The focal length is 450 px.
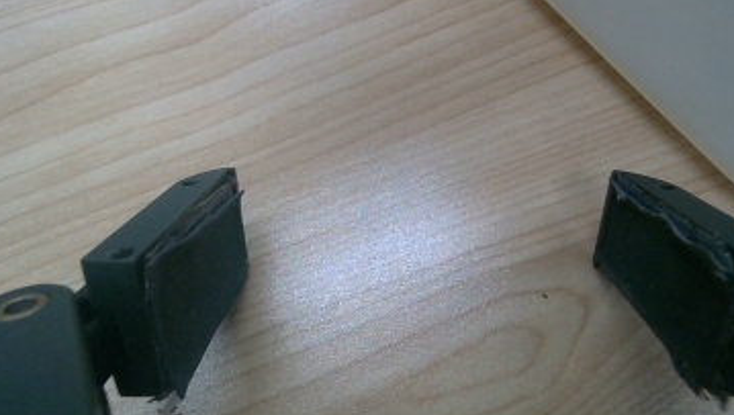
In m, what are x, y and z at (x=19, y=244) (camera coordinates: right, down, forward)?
(-0.102, 0.011, 0.136)

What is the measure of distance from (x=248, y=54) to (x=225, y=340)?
0.325 ft

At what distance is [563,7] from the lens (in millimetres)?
149

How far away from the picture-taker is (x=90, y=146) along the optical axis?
0.148 m

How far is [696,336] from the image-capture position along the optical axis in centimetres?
7.2

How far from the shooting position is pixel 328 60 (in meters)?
0.156

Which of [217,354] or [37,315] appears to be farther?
[217,354]

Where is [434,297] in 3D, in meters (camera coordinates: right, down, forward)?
(0.019, 0.025, 0.124)

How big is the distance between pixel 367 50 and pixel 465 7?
42 millimetres

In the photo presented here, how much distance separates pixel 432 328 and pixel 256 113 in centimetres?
8.9

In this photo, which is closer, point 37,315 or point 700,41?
point 37,315

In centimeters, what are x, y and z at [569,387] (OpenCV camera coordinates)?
(5.4, 4.8, 11.4)

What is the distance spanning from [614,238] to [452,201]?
0.049 m

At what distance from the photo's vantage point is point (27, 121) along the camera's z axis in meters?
0.152

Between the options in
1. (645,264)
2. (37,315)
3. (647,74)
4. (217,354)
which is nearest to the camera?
(37,315)

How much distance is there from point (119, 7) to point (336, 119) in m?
0.096

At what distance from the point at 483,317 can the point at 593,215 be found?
0.154 ft

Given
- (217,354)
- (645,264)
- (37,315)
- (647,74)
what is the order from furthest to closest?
(647,74) → (217,354) → (645,264) → (37,315)

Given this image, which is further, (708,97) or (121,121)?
(121,121)

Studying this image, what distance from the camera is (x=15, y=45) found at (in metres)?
0.164

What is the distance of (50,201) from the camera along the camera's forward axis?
0.141 m

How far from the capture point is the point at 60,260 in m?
0.134

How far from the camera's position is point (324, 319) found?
12.4cm
